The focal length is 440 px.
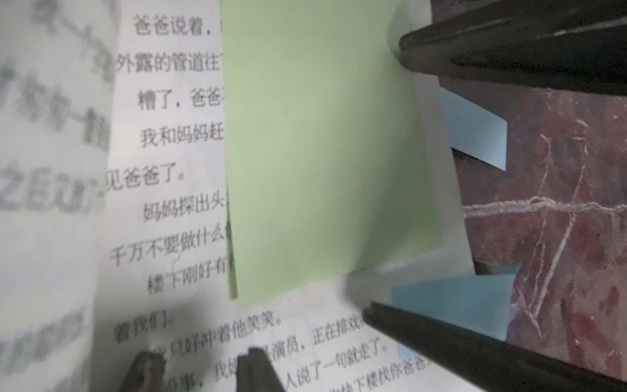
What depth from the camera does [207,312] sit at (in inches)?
4.64

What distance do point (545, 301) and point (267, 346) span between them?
146mm

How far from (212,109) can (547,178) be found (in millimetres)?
177

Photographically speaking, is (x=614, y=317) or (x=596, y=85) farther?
(x=614, y=317)

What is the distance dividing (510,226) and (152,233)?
16.0 cm

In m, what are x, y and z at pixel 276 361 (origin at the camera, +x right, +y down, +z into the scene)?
(-0.012, 0.043, 0.135)

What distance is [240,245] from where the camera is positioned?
12.1cm

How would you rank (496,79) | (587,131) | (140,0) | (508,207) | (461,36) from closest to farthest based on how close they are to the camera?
(140,0)
(461,36)
(496,79)
(508,207)
(587,131)

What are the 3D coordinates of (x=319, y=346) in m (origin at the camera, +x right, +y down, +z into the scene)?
(0.000, 0.041, 0.145)

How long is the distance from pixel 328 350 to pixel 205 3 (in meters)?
0.103

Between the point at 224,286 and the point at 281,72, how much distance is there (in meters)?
0.057

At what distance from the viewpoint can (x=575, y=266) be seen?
247mm

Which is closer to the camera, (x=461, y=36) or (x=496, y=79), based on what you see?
(x=461, y=36)

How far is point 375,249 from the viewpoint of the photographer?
157mm

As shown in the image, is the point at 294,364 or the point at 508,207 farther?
the point at 508,207

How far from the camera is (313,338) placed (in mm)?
143

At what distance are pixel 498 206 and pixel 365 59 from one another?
0.313ft

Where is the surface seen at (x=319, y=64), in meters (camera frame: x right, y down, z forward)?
(0.001, -0.036, 0.130)

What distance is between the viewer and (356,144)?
0.145 metres

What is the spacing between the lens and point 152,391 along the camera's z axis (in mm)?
82

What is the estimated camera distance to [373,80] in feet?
0.483

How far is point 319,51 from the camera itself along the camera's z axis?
0.130m

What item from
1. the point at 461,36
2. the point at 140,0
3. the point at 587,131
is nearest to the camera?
the point at 140,0
